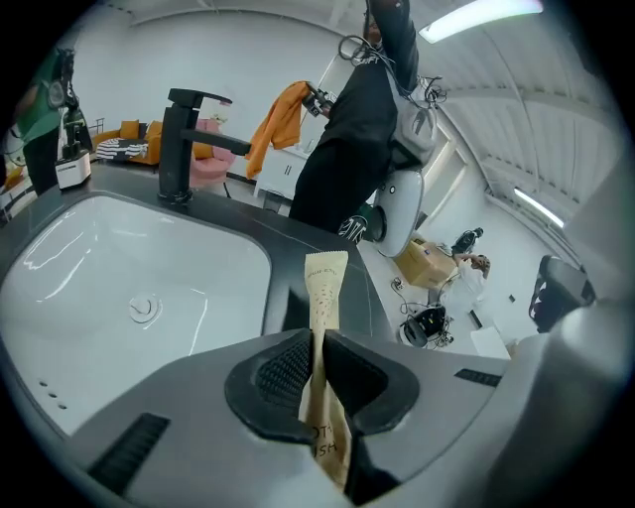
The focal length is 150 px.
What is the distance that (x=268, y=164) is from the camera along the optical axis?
1878 mm

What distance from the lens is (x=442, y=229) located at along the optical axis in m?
3.483

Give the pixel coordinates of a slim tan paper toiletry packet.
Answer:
(324, 289)

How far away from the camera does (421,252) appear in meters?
2.210

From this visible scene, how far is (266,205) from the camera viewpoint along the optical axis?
6.354ft

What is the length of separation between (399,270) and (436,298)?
92.4 centimetres

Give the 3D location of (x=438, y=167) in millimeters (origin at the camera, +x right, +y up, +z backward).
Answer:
(2657, 1937, -2503)

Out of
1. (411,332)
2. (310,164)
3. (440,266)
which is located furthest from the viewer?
(440,266)

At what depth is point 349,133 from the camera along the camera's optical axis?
0.403 metres

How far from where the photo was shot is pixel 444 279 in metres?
2.226

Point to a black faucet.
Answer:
(181, 138)

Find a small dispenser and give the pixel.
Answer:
[70, 164]

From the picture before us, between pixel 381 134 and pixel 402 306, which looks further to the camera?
pixel 402 306

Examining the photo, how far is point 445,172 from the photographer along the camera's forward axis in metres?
2.651

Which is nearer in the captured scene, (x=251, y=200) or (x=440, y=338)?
(x=440, y=338)

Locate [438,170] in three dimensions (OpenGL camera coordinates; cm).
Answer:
(266.0, 187.3, -252.7)

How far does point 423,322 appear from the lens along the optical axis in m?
1.445

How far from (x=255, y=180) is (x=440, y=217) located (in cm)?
447.4

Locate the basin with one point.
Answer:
(119,289)

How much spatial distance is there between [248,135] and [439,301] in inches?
141.87

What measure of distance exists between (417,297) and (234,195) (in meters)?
3.094
